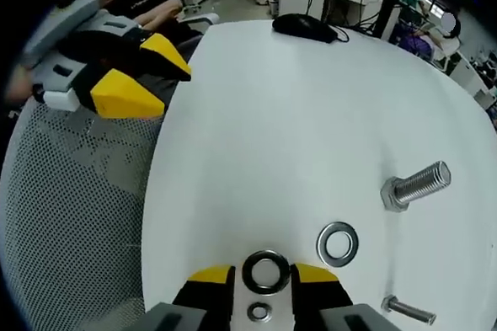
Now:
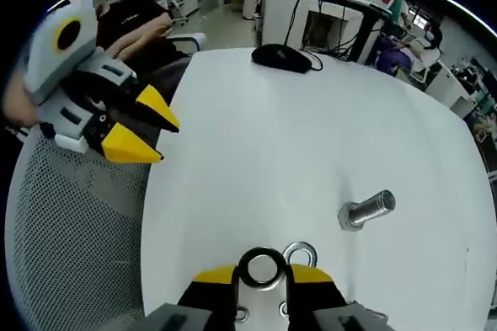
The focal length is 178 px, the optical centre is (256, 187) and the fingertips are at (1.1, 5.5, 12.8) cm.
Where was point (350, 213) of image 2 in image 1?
[396, 190]
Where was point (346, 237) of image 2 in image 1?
[389, 218]
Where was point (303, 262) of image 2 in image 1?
[342, 247]
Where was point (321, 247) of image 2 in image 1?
[362, 229]
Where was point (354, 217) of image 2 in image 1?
[399, 195]
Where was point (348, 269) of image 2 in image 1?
[389, 254]
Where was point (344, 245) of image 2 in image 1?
[387, 227]
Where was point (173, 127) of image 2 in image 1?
[184, 74]
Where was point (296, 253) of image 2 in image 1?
[334, 236]
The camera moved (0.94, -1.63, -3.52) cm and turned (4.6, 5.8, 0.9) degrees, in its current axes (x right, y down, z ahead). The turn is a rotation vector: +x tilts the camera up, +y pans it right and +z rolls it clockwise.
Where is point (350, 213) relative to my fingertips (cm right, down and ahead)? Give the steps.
Match in image 1: (396, 190)
Lens distortion: too large to triangulate
Estimated depth: about 16.4 cm
Right of the camera: about 9.8 cm
Down from the camera: about 2.7 cm
From the fingertips = (right, down, depth) - fingertips = (9.8, 2.7, 16.4) - (1.1, 5.5, 12.8) = (8.7, -2.8, 3.6) cm
Between the fingers? no
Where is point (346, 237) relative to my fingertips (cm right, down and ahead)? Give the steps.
Match in image 1: (389, 218)
Lens distortion: too large to triangulate
Estimated depth: about 17.1 cm
Right of the camera: about 9.9 cm
Down from the camera: about 5.5 cm
From the fingertips = (right, down, depth) - fingertips = (9.9, 5.5, 17.1) - (1.1, 5.5, 12.8) = (8.8, 0.0, 4.3) cm
Between the fingers? no
